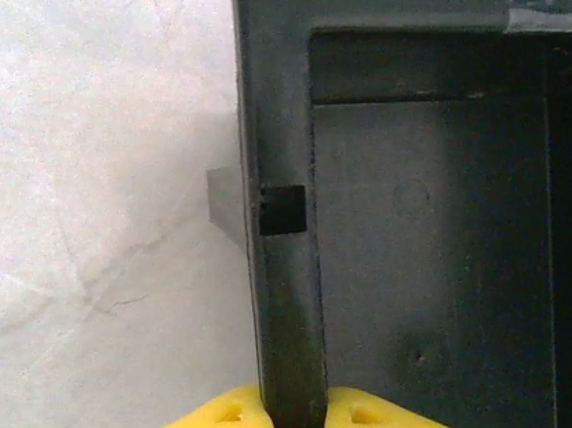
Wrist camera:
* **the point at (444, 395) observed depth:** 6 inches
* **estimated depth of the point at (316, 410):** 3 inches
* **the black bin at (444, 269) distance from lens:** 6 inches
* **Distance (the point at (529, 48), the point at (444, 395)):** 4 inches
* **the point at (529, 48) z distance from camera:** 4 inches
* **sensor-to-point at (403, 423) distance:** 3 inches
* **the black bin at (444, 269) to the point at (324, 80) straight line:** 3 inches
